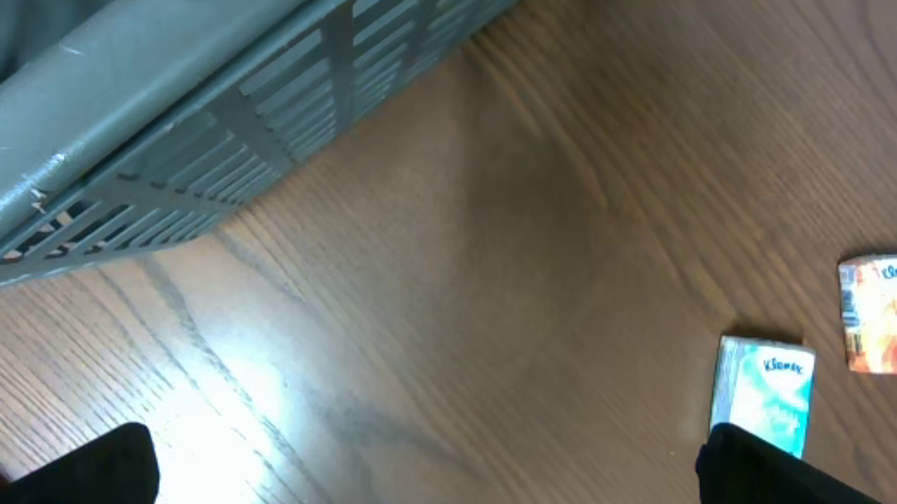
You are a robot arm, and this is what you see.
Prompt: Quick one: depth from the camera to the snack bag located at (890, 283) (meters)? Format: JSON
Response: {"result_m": 0.354}

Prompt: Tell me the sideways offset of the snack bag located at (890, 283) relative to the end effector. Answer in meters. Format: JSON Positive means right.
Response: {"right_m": 0.298}

